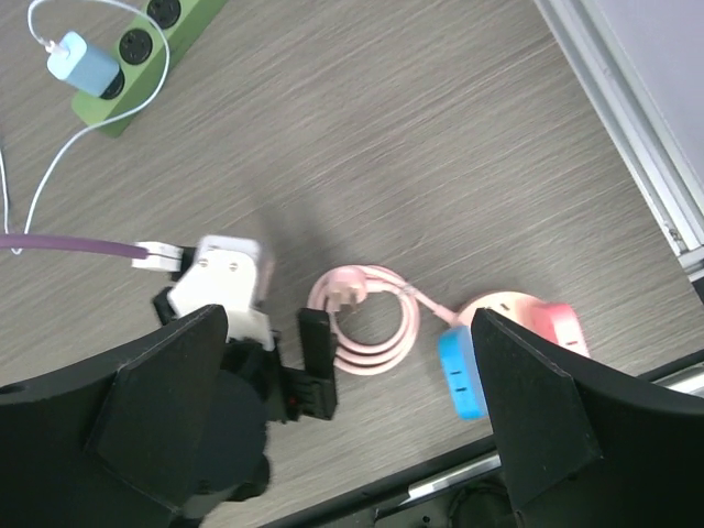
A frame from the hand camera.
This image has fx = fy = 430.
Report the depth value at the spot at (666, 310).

0.361 meters

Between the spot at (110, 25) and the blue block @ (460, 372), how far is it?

0.499 meters

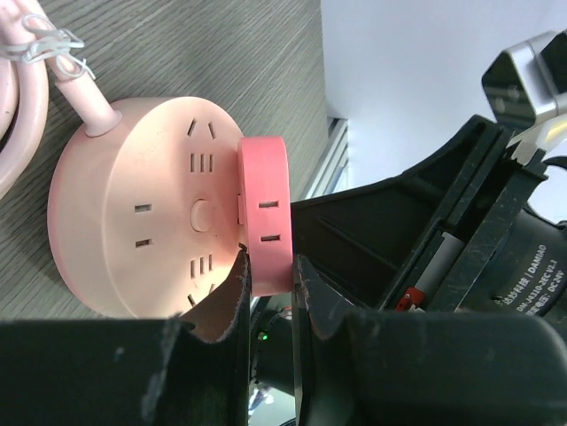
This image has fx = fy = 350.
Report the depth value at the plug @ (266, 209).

0.126 meters

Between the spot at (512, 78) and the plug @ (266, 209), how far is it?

0.139 meters

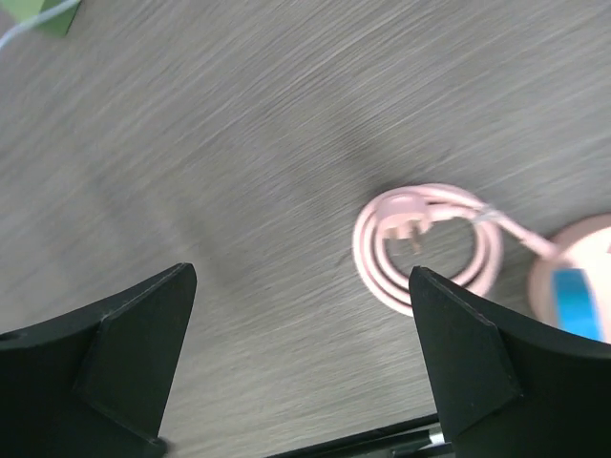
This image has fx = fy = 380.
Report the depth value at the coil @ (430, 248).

0.276 meters

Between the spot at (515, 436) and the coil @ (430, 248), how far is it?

0.208 meters

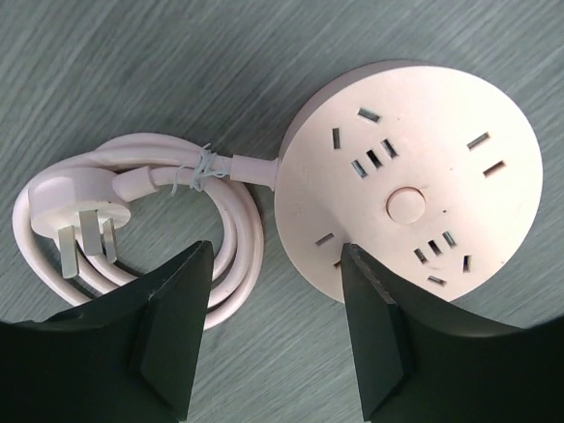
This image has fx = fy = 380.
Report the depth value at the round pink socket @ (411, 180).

0.140 meters

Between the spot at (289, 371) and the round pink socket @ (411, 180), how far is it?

0.135 meters

